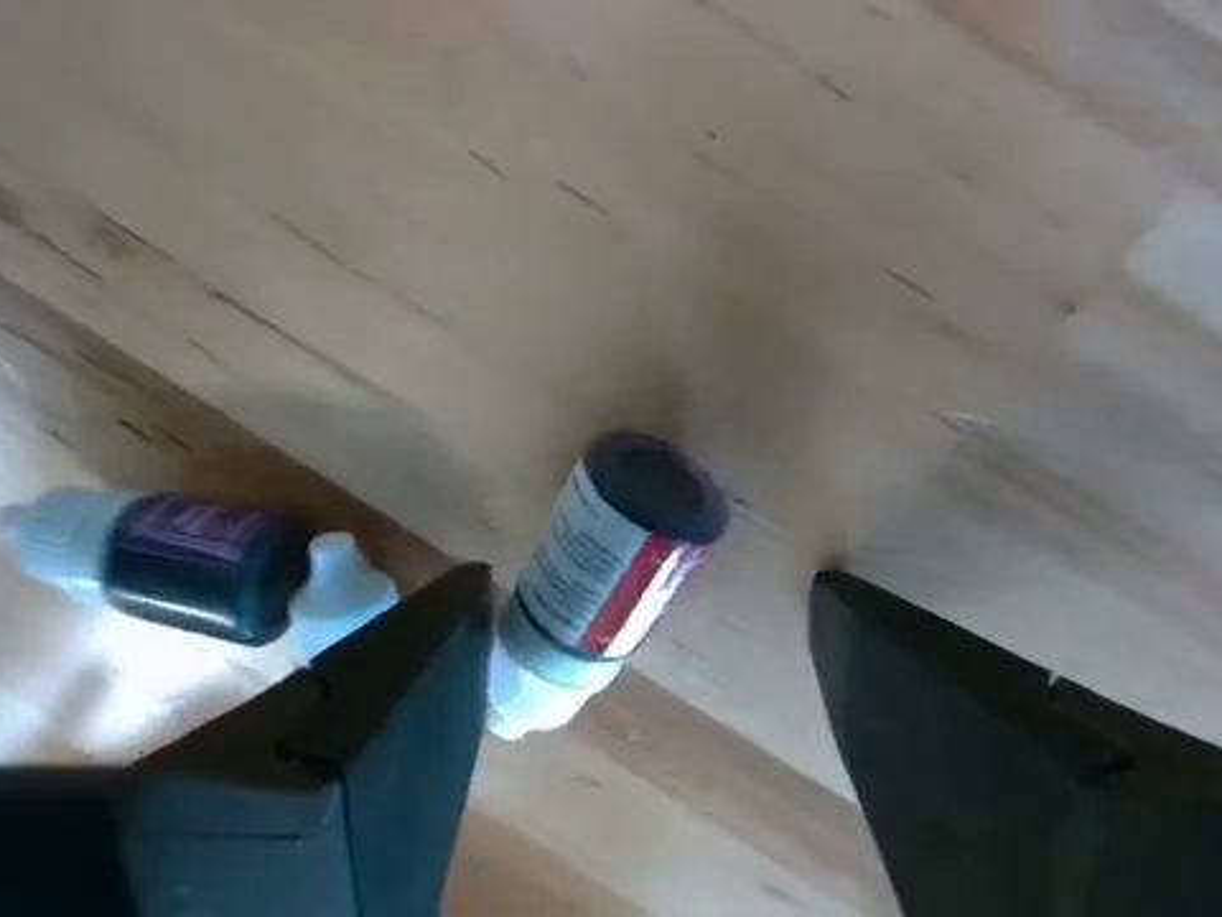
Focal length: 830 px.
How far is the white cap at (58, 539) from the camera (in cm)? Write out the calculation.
Actual size ≈ 1.4 cm
Edge pixels: (43, 582), (75, 491)
Size in the image = sqrt((75 - 43)^2 + (582 - 491)^2) = 96 px
Distance = focal length * actual size / size in the image = 830 * 1.4 / 96 = 12.1 cm
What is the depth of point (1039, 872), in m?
0.064
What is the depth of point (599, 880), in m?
0.133
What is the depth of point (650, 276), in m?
0.090
